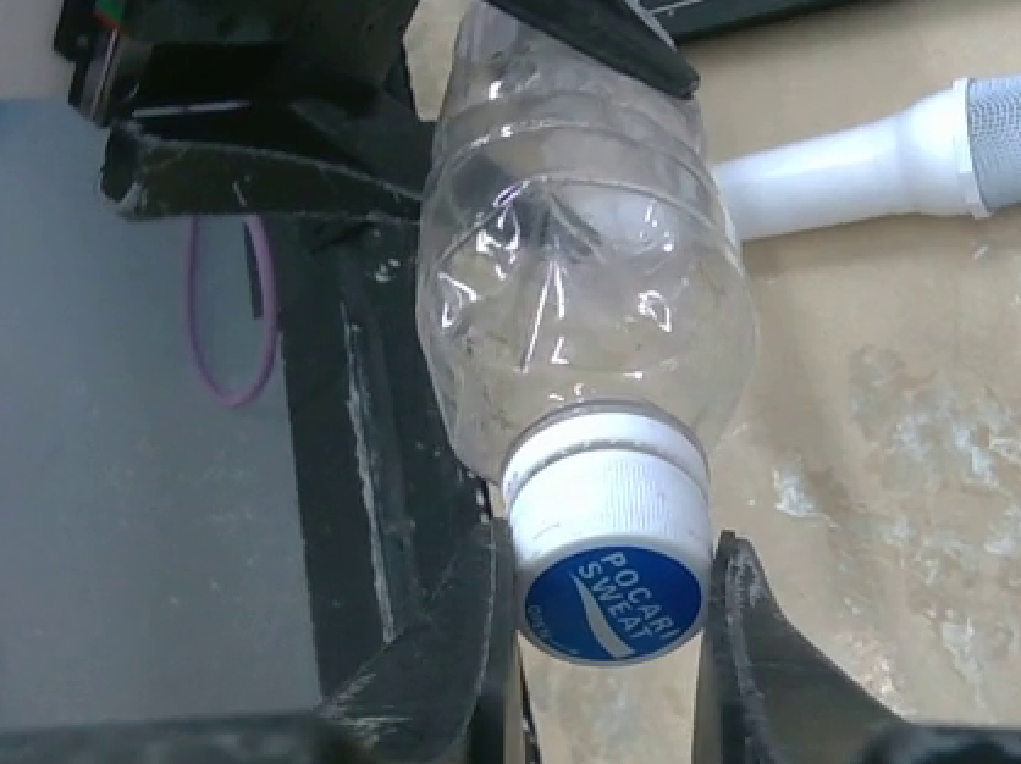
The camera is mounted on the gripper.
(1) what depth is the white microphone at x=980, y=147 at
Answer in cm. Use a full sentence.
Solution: The camera is separated from the white microphone at x=980, y=147 by 32.3 cm.
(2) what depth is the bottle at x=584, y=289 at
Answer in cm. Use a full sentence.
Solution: The camera is separated from the bottle at x=584, y=289 by 15.8 cm.
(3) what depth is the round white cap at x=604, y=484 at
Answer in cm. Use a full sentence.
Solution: The camera is separated from the round white cap at x=604, y=484 by 13.0 cm.
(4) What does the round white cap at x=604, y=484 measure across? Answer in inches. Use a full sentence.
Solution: Measured across, the round white cap at x=604, y=484 comes to 1.1 in.
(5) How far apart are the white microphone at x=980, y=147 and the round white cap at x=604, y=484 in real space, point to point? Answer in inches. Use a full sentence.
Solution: The vector from the white microphone at x=980, y=147 to the round white cap at x=604, y=484 has a length of 9.9 in.
